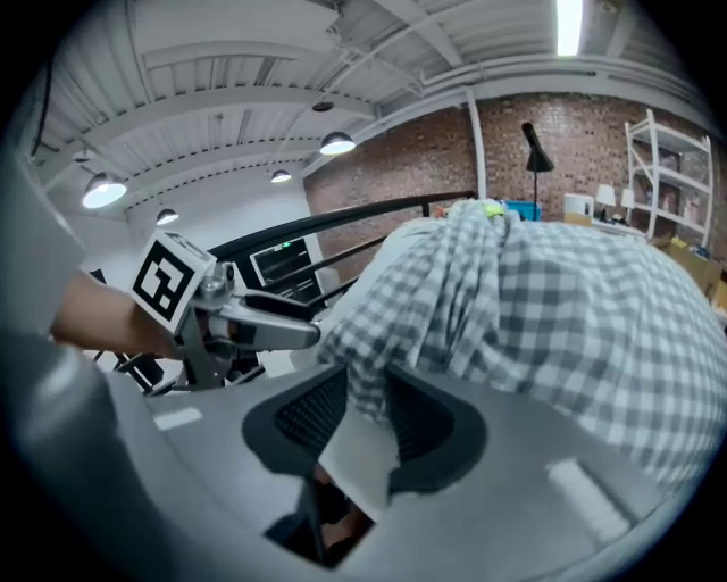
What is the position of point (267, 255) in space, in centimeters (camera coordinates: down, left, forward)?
(-97.2, 340.4, 542.8)

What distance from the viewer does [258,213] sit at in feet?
15.826

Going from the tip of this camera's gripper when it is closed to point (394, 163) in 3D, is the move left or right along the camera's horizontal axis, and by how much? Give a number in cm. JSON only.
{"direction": "right", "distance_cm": 57.8}

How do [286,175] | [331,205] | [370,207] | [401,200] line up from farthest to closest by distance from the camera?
[331,205]
[286,175]
[401,200]
[370,207]

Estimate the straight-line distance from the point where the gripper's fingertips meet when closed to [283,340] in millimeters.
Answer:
81

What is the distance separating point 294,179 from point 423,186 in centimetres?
483.4

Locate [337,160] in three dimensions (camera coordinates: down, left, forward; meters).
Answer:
(-3.277, 0.744, 3.990)

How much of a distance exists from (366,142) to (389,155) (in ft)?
2.406

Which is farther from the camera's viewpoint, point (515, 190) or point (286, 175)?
point (286, 175)

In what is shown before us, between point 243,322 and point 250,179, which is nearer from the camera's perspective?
point 243,322

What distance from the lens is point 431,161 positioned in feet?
8.084

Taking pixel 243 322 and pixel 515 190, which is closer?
pixel 243 322

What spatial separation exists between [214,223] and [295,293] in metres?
3.818

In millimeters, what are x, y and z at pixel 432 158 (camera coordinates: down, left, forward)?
(-2111, -1125, 2419)

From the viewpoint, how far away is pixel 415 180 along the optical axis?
9.315 ft

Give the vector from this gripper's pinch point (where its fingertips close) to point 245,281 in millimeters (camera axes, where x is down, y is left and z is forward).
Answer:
(-60, 472, 497)

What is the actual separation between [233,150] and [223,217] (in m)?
2.244

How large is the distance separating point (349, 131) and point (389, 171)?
159.3 centimetres

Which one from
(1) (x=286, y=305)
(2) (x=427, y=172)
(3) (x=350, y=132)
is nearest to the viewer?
(1) (x=286, y=305)

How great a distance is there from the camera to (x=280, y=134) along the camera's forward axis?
289.7 centimetres

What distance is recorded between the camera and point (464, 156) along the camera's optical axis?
2.054 metres

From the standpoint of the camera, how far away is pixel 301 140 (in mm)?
3512

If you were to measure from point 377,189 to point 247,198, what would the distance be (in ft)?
13.533

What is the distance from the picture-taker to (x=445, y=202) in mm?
2627

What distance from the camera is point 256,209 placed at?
15.560ft

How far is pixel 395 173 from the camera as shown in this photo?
9.986ft
